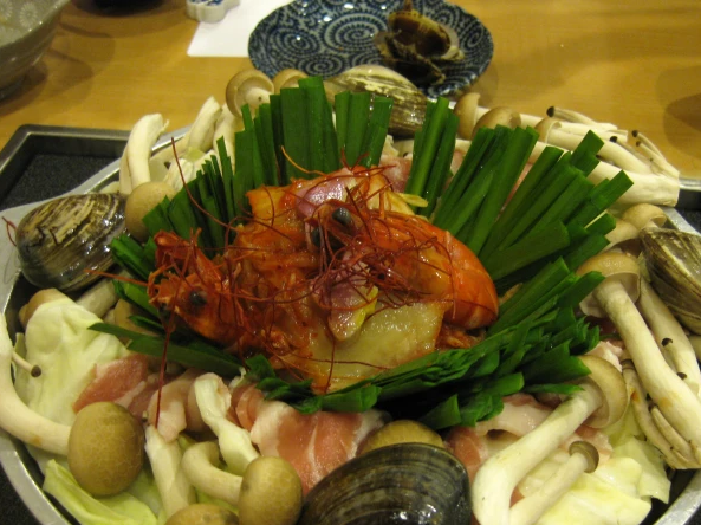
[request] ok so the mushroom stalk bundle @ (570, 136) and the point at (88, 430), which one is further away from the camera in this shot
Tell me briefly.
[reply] the mushroom stalk bundle @ (570, 136)
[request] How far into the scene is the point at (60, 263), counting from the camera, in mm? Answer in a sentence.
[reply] The depth is 310 mm.
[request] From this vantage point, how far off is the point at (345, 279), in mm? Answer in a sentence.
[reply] It's roughly 285 mm from the lens.
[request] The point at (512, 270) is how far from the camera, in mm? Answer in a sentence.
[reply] Its depth is about 304 mm.
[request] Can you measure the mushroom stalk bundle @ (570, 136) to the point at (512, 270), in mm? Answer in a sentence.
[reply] The distance is about 88 mm.
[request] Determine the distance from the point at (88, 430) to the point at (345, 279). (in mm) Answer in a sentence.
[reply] It's about 97 mm.
